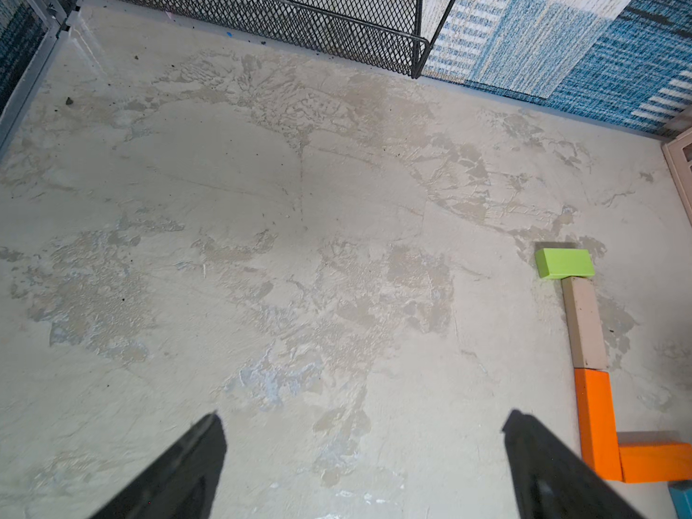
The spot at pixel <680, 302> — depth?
approximately 347 mm
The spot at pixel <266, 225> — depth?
approximately 310 mm
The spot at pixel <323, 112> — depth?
approximately 359 mm
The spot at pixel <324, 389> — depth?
approximately 274 mm
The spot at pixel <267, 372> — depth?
approximately 273 mm
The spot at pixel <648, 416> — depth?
approximately 301 mm
